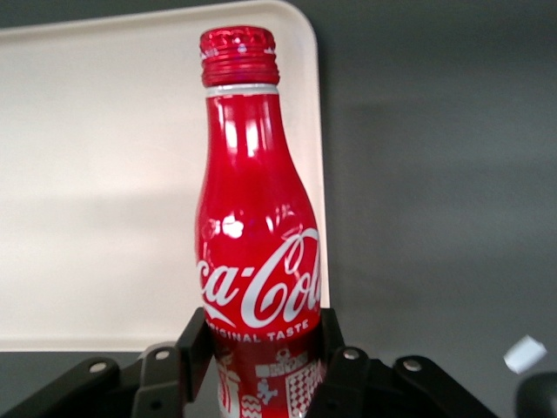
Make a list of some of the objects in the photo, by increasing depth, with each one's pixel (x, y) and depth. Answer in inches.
1. white plastic tray: [104, 138], 10.7 in
2. small white block: [527, 351], 10.7 in

